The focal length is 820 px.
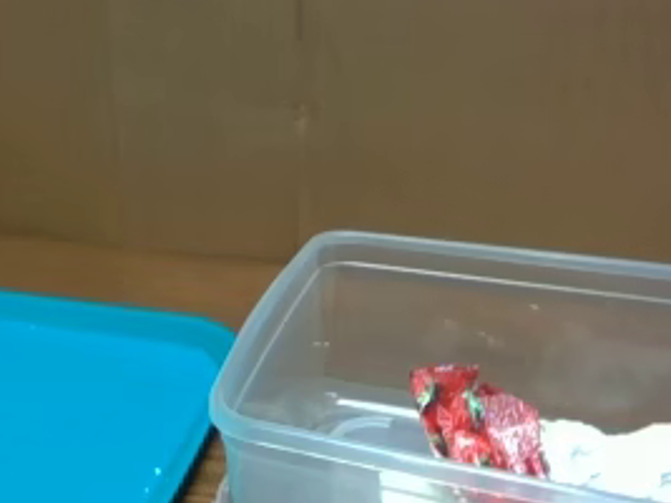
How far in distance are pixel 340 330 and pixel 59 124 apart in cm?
33.5

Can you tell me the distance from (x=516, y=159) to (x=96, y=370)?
32.0 centimetres

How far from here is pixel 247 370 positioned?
31.4 centimetres

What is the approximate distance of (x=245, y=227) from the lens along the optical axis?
2.134ft

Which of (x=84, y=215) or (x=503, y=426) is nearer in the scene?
(x=503, y=426)

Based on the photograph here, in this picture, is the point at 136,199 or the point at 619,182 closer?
the point at 619,182

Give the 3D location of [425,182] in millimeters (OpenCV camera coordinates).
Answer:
(62, -49, 611)

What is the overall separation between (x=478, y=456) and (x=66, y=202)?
17.24 inches

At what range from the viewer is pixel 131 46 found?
0.608 meters

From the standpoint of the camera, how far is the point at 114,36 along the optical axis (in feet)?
1.990

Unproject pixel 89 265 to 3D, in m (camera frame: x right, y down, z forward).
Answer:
(-0.199, 0.011, 0.635)

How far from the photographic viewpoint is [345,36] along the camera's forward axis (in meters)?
0.580

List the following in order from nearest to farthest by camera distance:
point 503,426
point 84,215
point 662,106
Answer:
1. point 503,426
2. point 662,106
3. point 84,215

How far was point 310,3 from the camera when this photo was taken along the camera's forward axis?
575 millimetres

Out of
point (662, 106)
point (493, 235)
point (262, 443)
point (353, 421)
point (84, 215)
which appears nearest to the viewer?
point (262, 443)

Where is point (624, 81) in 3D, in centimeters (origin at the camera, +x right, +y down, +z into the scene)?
(18.0, -10.8, 56.3)

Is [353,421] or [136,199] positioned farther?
[136,199]

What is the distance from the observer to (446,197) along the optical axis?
612 mm

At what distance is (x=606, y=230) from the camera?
0.601 metres

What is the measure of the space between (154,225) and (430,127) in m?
0.234

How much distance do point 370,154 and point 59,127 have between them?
0.253 metres

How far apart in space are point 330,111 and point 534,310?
0.241 m

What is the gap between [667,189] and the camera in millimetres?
585
